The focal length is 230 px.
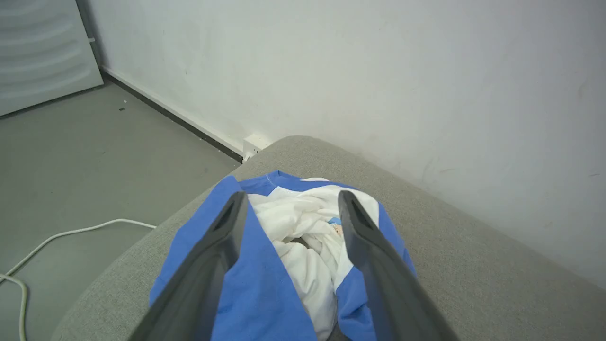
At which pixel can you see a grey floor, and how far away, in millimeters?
(94, 157), 817 millimeters

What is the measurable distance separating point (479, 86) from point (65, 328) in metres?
0.672

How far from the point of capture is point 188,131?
1091mm

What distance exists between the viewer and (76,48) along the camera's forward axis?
3.182 feet

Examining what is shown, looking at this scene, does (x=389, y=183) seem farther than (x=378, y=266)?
Yes

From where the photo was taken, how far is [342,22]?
0.491 meters

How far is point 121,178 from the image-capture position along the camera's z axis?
2.567 ft

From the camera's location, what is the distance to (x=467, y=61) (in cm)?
40.2

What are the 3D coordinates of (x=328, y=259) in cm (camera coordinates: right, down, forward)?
(3.1, 10.8, 26.6)

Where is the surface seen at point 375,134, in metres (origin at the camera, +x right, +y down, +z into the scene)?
(0.179, -0.076, 0.571)

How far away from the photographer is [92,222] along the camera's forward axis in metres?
0.623

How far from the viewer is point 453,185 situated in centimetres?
51.8

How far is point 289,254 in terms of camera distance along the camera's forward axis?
0.753 ft

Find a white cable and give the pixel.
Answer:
(71,231)

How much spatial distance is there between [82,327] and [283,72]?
61.6 centimetres

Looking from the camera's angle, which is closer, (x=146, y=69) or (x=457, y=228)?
(x=457, y=228)

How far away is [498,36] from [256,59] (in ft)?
1.813

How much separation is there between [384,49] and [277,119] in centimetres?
37.3

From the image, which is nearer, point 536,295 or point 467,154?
point 536,295
